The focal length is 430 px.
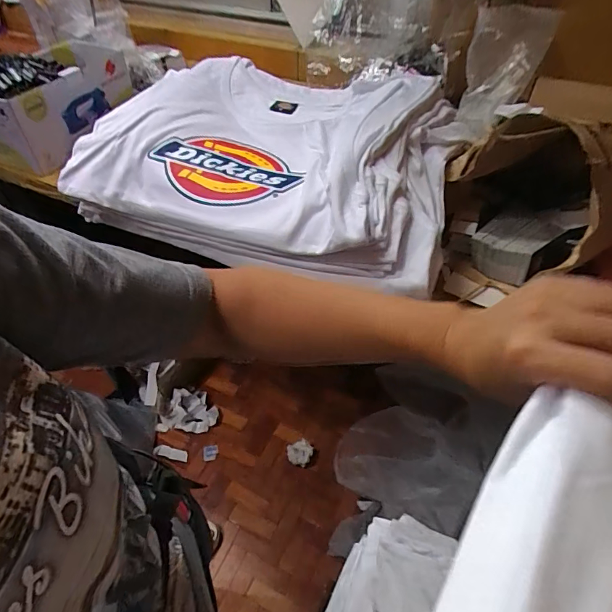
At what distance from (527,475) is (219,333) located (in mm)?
215

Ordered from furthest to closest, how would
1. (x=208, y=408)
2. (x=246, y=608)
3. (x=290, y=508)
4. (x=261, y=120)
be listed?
(x=208, y=408), (x=290, y=508), (x=246, y=608), (x=261, y=120)

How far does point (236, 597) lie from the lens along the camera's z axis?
106.8 cm

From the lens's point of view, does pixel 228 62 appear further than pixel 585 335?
Yes

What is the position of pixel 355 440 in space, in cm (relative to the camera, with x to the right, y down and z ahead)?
(12.8, 34.7, 110.2)

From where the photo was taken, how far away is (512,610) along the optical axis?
14.8cm

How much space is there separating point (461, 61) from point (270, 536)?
1240 mm

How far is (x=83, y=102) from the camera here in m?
0.78

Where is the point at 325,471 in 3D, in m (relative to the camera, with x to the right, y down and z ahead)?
(0.056, 0.483, 1.246)

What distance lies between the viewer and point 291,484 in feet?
4.11

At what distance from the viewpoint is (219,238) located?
1.906 ft

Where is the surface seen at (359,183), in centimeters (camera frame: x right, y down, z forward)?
(6.5, -14.9, 51.7)

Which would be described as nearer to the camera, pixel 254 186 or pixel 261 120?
pixel 254 186

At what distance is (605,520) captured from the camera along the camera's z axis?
15.9 cm

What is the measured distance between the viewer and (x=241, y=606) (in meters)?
1.06

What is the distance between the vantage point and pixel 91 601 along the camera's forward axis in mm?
215

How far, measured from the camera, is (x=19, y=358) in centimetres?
20.2

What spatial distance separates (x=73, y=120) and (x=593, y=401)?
906 millimetres

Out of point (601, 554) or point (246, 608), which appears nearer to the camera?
point (601, 554)

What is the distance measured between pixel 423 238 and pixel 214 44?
3.300 ft

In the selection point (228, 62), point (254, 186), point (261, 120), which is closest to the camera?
point (254, 186)

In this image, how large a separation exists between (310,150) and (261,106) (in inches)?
7.20

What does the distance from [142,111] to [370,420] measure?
821mm
